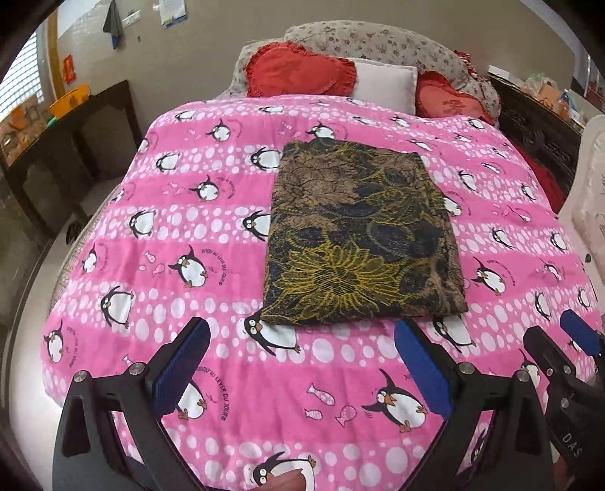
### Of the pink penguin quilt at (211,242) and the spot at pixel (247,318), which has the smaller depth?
the spot at pixel (247,318)

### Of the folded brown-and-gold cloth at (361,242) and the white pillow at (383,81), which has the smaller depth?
the folded brown-and-gold cloth

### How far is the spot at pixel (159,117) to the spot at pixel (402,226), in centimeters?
Looks like 54.3 cm.

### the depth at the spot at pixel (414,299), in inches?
That's 7.4 in.

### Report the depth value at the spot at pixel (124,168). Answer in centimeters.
Close to 137.6 cm.

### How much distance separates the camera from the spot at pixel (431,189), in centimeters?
Maybe 27.7 cm.

